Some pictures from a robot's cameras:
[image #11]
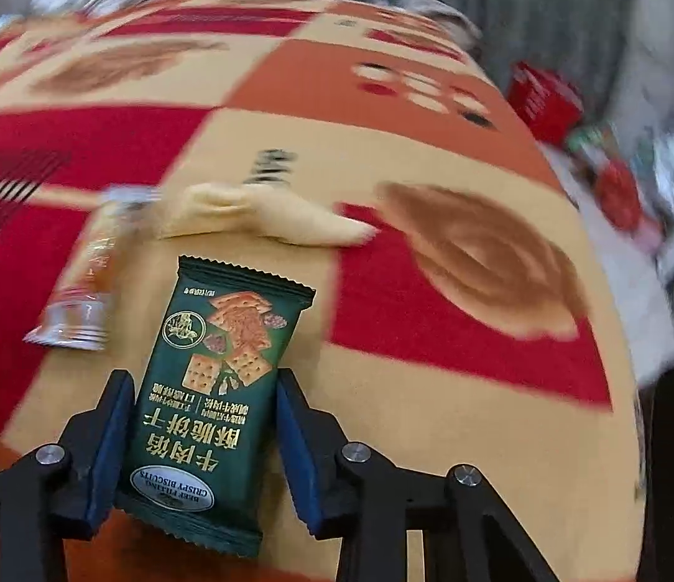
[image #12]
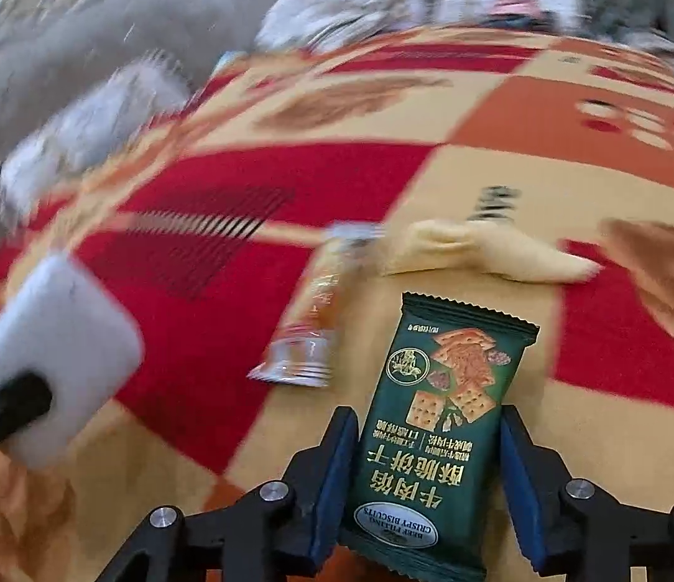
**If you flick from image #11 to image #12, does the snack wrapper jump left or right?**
right

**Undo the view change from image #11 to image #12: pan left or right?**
right

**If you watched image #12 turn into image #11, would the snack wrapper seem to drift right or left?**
left

